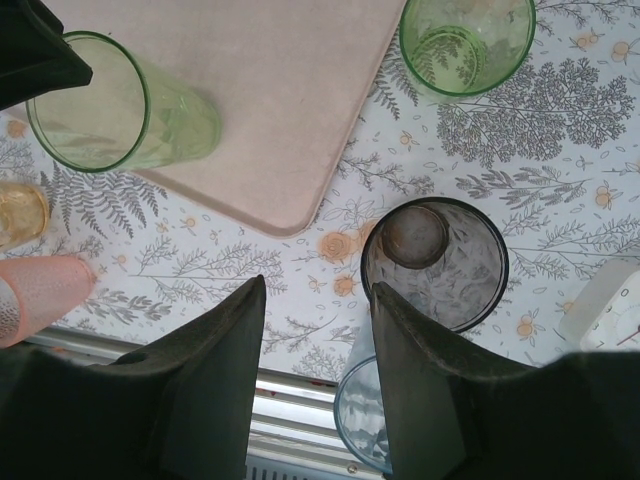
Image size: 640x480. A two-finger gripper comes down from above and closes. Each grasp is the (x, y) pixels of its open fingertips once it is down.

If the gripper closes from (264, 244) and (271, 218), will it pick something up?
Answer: Yes

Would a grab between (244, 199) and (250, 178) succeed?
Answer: No

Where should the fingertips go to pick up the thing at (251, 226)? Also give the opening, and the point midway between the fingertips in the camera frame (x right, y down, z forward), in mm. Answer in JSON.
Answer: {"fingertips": [[251, 235], [259, 216]], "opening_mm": 20, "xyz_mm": [-64, -12, 378]}

